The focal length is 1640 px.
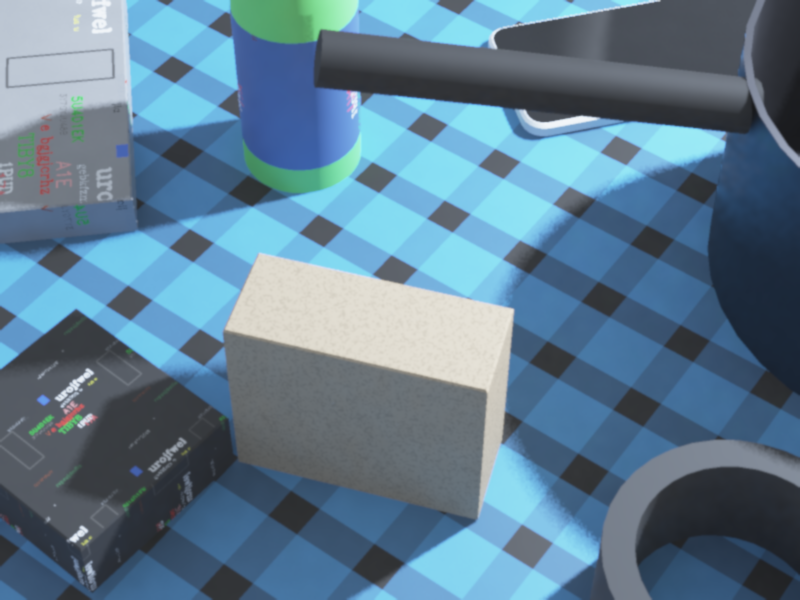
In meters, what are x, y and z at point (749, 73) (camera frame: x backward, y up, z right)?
(-0.638, 0.088, 0.136)

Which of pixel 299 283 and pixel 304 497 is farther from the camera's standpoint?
pixel 304 497

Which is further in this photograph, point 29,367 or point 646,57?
point 646,57

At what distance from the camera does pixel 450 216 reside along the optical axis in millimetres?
745

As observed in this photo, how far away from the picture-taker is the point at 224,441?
0.643 metres

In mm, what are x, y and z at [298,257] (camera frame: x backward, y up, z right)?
(-729, 19, -45)

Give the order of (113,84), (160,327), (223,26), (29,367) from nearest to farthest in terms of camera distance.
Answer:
(29,367), (160,327), (113,84), (223,26)

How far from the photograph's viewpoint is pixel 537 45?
807 millimetres

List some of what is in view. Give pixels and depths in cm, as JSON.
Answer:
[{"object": "box", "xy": [368, 383], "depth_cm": 59.3}]

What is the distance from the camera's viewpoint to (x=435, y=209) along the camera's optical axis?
74.8 cm

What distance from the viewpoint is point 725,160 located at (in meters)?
0.685

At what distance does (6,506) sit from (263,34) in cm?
21.8

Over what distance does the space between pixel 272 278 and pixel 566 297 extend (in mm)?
160

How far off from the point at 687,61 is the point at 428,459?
28.3cm

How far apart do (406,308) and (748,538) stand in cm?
16.3

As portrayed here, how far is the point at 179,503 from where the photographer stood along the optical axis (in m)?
0.639

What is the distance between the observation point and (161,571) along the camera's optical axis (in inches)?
24.70

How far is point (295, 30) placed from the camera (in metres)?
0.679
